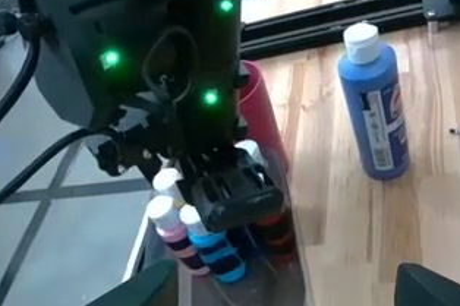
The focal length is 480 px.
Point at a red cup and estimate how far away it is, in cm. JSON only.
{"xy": [255, 109], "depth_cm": 45.6}
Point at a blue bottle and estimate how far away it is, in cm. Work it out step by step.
Position in the image: (369, 60)
Edges: (347, 104), (401, 97)
Span in pixels = sqrt((401 - 347)**2 + (104 - 97)**2) = 54 px
True span ~ 4.7 cm
Distance = focal length * true span / span in pixels = 480 * 4.7 / 54 = 41.8 cm
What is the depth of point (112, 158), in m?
0.311
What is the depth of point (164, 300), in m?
0.091
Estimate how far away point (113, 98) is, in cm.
25.7
